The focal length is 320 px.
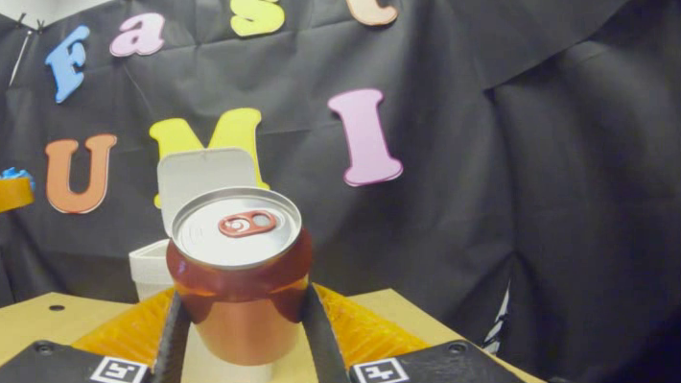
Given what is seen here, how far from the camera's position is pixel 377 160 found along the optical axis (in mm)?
842

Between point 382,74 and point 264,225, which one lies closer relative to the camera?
point 264,225

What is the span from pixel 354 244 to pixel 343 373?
2.605 ft

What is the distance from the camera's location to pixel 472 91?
0.833 metres

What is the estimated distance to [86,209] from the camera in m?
0.735

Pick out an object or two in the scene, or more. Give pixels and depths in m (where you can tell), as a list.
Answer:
- blue paper (15, 173)
- bin (149, 269): 0.354 m

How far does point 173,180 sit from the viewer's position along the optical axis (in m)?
0.517

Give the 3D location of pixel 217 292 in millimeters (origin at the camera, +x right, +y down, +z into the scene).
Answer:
(-41, 42, 99)

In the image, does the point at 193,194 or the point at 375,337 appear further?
the point at 193,194

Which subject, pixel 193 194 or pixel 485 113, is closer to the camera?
pixel 193 194

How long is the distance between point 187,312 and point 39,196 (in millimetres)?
1113

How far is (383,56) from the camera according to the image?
851mm

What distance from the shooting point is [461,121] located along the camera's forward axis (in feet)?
2.772

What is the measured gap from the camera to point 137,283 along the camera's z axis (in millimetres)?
353

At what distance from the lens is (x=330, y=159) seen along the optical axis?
2.775 feet

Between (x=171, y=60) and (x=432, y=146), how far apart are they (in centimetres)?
89.4

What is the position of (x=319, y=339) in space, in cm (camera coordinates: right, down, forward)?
(-0.4, 6.4, 10.5)

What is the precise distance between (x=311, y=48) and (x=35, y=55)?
1.230m
